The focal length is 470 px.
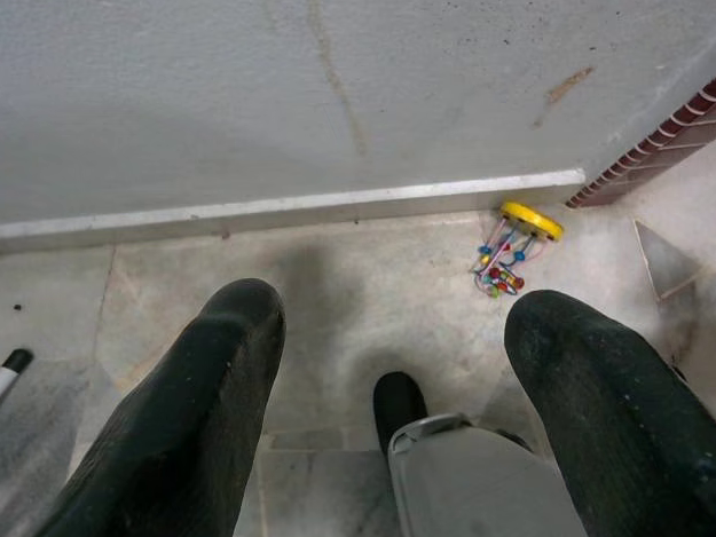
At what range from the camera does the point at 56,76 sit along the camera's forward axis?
0.341 m

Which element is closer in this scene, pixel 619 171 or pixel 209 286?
pixel 619 171

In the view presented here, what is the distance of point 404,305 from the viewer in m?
0.675

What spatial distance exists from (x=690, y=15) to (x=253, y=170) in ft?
1.339

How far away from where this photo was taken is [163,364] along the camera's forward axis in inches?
2.66

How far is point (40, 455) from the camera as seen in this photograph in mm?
673

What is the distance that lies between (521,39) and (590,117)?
155 mm

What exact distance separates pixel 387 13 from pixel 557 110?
20.4 centimetres

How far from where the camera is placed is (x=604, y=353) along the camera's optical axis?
0.231ft

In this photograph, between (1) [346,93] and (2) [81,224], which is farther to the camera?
(2) [81,224]

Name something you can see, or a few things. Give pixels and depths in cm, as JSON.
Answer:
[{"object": "pale marble floor", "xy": [337, 292], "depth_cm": 68.7}]

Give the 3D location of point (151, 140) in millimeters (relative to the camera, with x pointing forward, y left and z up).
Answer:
(442, 196, 122)

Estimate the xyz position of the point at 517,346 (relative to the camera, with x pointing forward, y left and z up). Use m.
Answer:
(0.098, -0.034, -0.017)

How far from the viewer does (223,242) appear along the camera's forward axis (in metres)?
0.710

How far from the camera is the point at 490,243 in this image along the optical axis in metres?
0.671

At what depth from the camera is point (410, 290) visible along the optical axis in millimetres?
678

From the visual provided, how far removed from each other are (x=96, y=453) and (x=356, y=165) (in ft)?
1.613
